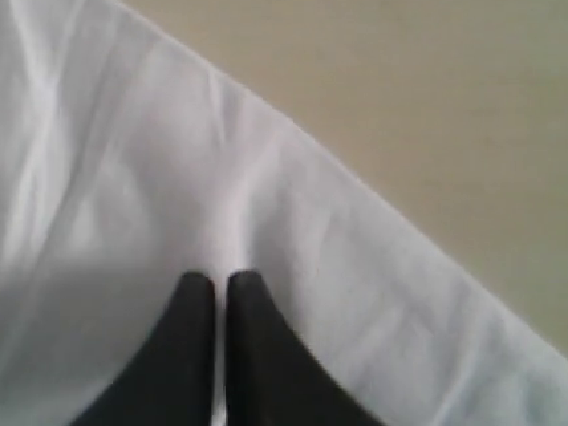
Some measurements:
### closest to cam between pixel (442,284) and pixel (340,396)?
Pixel (340,396)

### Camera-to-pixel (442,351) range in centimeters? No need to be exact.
13 cm

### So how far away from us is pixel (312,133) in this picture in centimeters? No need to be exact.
14 cm

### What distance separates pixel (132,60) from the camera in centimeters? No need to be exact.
14 cm

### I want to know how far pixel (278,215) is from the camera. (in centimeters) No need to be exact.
13 cm

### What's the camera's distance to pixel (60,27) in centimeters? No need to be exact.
14 cm

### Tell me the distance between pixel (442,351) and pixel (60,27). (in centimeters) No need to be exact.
11 cm

